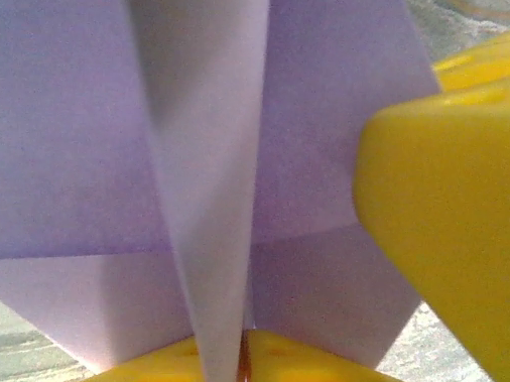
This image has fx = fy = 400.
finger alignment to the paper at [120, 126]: 1.9 cm left; 5.5 cm up
